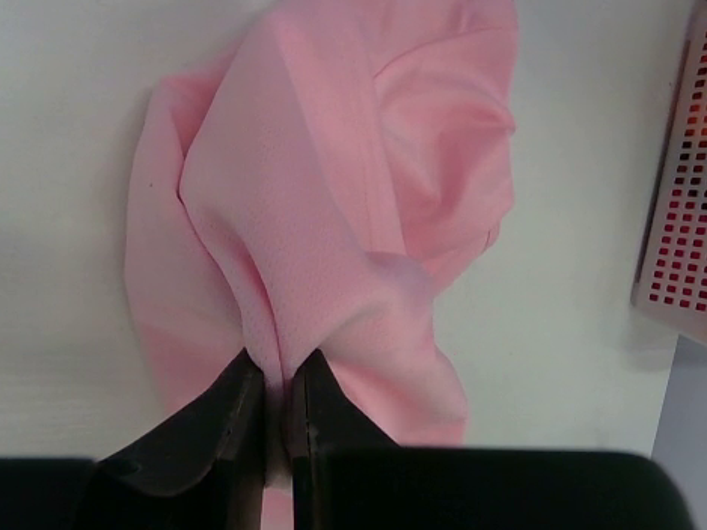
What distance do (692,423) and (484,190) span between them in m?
0.559

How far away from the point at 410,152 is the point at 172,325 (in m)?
0.141

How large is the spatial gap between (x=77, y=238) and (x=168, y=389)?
72mm

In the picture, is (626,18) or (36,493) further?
(626,18)

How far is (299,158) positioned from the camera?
0.168 m

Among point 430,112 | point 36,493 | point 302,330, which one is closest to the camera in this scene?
point 36,493

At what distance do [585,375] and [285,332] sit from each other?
1.501ft

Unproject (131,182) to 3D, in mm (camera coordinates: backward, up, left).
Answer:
(-213, 30, 82)

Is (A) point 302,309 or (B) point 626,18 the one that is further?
(B) point 626,18

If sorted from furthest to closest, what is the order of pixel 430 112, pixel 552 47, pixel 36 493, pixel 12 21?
pixel 552 47, pixel 430 112, pixel 12 21, pixel 36 493

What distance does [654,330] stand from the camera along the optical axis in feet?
2.036

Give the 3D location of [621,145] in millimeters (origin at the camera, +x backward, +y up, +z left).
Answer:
(-496, 96, -215)

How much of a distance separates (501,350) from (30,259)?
0.318 meters

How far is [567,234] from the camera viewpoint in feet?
1.508

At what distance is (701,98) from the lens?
528 millimetres

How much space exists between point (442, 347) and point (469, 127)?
0.449 ft

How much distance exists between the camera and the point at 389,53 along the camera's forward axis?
279mm

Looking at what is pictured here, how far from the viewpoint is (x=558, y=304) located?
0.468m

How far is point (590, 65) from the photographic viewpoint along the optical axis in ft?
1.440

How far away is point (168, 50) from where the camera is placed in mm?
218

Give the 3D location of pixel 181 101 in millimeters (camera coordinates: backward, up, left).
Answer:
(-220, 62, 65)

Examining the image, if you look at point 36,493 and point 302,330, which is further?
point 302,330

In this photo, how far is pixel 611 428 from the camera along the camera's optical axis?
589 millimetres
